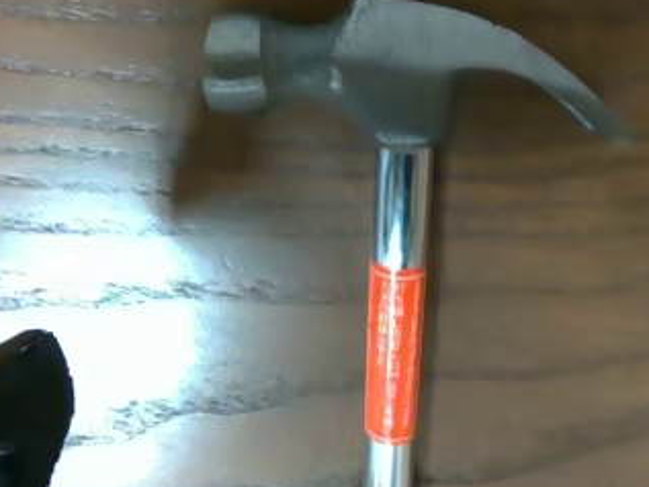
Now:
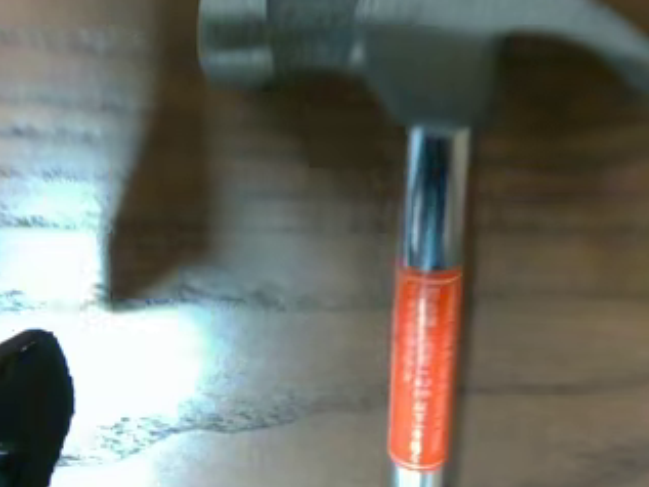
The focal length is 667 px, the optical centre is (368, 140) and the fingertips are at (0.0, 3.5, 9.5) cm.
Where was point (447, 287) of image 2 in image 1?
[413, 282]
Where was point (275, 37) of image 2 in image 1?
[266, 72]
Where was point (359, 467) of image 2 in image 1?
[341, 445]
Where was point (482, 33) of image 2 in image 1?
[438, 70]
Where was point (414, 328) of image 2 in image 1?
[385, 318]
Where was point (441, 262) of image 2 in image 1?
[407, 261]
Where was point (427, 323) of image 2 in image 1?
[396, 313]
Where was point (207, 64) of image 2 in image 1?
[209, 93]
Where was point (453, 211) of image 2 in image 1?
[417, 217]
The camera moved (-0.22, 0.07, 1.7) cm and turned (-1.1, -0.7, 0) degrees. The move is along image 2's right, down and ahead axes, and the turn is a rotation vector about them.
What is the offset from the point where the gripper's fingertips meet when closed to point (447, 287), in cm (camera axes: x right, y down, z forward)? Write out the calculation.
Same point in image 1: (413, 282)
Lens distortion: small
With the camera's turn undone = (413, 282) rotated by (1.1, 0.7, 0) degrees = (421, 269)
Disparity in x = 421 - 447 = -26 px
Pixels from centre = 421 - 368 = 53 px
Depth = (focal length * move right - pixels from centre * move ahead) / disparity = (667 * (-0.22) - 53 * 1.7) / (-26) = (-146.74 - 90.1) / (-26) = -236.84 / (-26) = 9.1 cm
Right of the camera = (x - centre x) * depth / focal length = (447 - 368) * 9.1 / 667 = 1.1 cm
Down from the camera = (y - centre y) * depth / focal length = (287 - 140) * 9.1 / 667 = 2.0 cm
Offset = (right, down, depth) - fingertips = (1.1, 2.0, 9.1) - (0.0, 3.5, 9.5) = (1.1, -1.5, -0.4) cm
Would closing now pinch that exact spot? maybe
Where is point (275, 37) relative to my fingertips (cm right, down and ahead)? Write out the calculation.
Same point in image 1: (266, 72)
Lens distortion: small
With the camera's turn undone = (266, 72) rotated by (1.1, 0.7, 0) degrees = (274, 59)
Disparity in y = 59 - 37 = 22 px
Pixels from centre = 59 - 140 = -81 px
Depth = (focal length * move down - pixels from centre * move ahead) / disparity = (667 * 0.07 - (-81) * 1.7) / 22 = (46.69 - (-137.7)) / 22 = 184.39 / 22 = 8.4 cm
Right of the camera = (x - centre x) * depth / focal length = (275 - 368) * 8.4 / 667 = -1.2 cm
Down from the camera = (y - centre y) * depth / focal length = (37 - 140) * 8.4 / 667 = -1.3 cm
Offset = (right, down, depth) - fingertips = (-1.2, -1.3, 8.4) - (0.0, 3.5, 9.5) = (-1.2, -4.8, -1.1) cm
Would closing now pinch that exact spot? no
